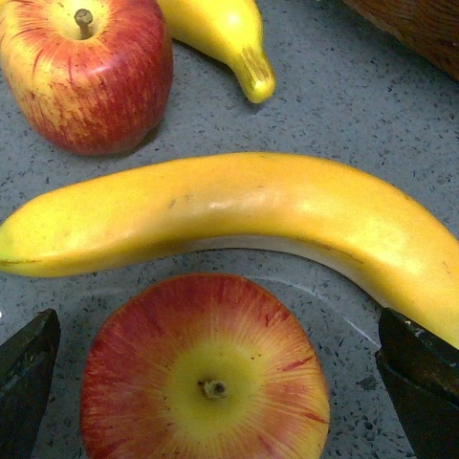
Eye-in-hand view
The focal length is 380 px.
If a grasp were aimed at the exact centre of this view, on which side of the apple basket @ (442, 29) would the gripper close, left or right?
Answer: Left.
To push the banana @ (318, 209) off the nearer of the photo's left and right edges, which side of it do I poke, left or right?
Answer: Left.
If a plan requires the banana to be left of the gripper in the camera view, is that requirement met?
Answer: No.
